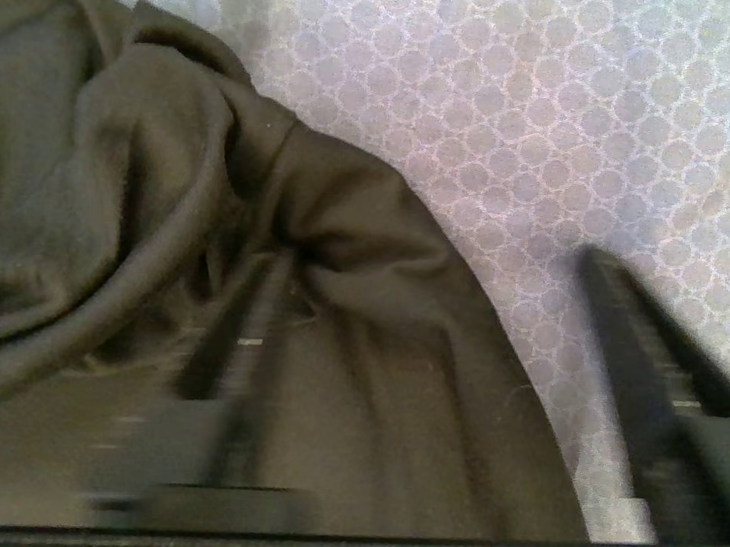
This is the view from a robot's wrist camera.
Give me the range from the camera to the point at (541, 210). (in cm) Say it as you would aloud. fourteen centimetres
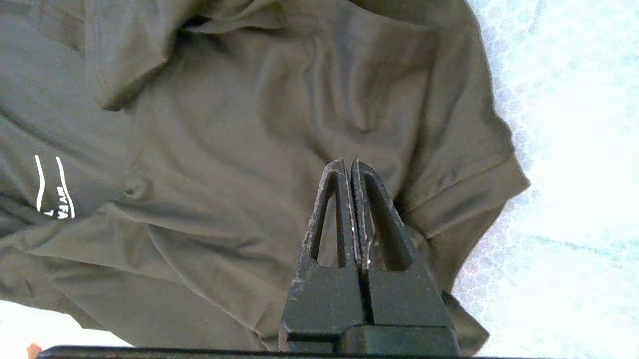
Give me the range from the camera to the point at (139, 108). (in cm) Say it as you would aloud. twenty-one centimetres
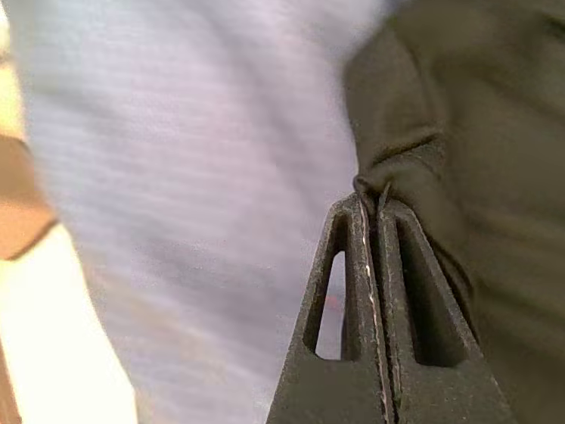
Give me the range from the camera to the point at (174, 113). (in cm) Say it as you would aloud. twenty-one centimetres
